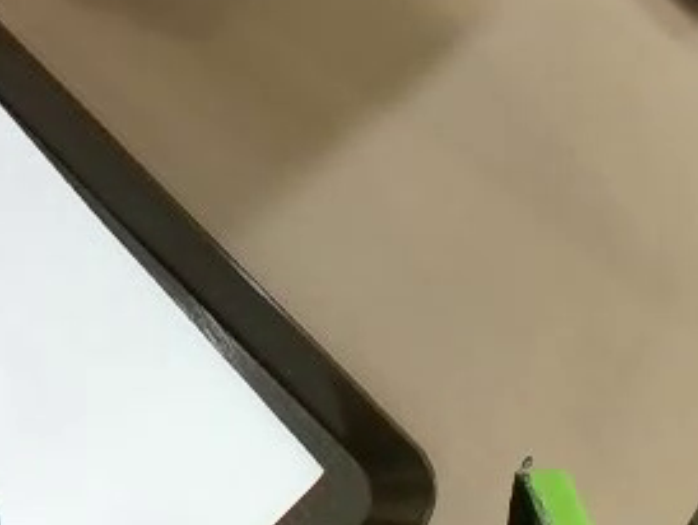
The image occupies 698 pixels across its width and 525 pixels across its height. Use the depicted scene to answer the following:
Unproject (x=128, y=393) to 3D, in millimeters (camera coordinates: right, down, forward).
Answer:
(-101, 61, 414)

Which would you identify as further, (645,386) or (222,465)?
(645,386)

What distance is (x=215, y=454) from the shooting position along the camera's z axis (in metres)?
0.42

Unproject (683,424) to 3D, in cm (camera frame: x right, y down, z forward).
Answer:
(21.2, 10.1, 54.8)

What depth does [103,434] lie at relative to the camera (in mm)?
404

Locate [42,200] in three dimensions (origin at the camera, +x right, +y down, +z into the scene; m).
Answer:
(-0.146, -0.030, 0.421)

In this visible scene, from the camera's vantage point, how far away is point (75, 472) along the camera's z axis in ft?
1.29

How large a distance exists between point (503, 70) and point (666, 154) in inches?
5.36

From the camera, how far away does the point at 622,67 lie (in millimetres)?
612

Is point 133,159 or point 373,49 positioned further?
point 373,49

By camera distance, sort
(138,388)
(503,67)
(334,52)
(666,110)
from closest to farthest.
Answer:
(138,388), (334,52), (503,67), (666,110)

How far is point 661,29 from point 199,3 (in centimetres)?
35.1

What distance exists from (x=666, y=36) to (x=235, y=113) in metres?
0.35

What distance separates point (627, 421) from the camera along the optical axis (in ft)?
1.74

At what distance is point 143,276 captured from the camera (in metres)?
0.43

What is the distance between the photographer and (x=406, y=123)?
523 mm

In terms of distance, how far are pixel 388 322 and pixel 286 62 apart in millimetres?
154

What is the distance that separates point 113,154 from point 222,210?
0.211 ft

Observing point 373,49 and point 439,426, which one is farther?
point 373,49

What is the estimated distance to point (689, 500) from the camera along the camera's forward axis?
53.5 cm

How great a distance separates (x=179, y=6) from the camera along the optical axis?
486 millimetres

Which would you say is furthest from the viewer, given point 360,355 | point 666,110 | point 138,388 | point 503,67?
point 666,110

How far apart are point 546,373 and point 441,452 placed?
8.3cm
